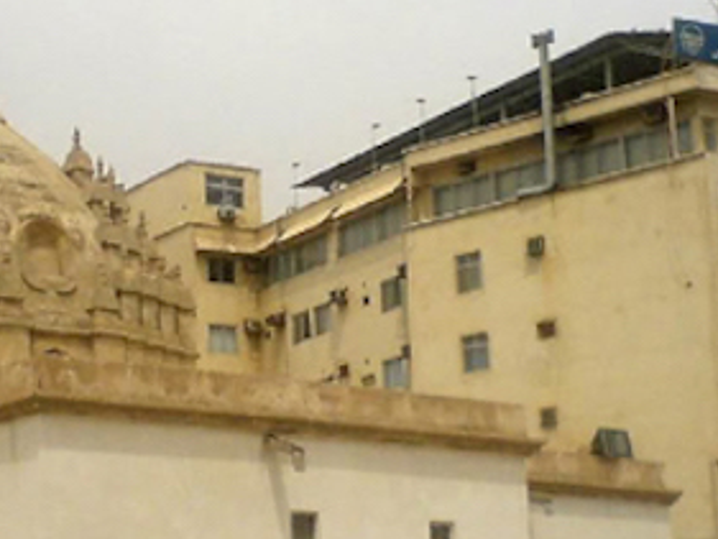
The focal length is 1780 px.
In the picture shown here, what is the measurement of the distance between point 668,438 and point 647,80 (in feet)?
29.0

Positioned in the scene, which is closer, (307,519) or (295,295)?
(307,519)

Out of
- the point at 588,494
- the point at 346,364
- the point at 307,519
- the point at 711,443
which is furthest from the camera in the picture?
the point at 346,364

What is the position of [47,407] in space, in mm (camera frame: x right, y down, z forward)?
(-3799, 1686, 21496)

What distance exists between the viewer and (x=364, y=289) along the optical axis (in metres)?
51.7

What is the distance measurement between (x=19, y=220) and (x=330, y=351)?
2357 centimetres

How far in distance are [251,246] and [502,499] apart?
102 ft

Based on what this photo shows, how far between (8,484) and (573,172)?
2691cm

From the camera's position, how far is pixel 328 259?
53.8 m

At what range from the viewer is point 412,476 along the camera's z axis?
25.1 meters

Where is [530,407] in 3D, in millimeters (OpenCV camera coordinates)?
(4277, 3466, 45195)

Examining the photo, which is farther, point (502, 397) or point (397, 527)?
point (502, 397)

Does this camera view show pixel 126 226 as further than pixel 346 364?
No

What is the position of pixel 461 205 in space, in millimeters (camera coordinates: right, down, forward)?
(2756, -1733, 48645)

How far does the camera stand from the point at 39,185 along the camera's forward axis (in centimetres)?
3109

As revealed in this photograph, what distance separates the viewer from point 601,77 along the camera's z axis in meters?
48.0

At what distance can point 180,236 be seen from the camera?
183 ft

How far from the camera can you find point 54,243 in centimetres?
3027

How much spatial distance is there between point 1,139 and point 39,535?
502 inches

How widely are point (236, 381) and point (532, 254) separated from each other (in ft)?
77.7

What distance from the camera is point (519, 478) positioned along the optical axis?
26622 millimetres

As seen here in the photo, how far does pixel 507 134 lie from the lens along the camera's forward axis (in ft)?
155

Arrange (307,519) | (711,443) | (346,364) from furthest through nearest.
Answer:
(346,364)
(711,443)
(307,519)
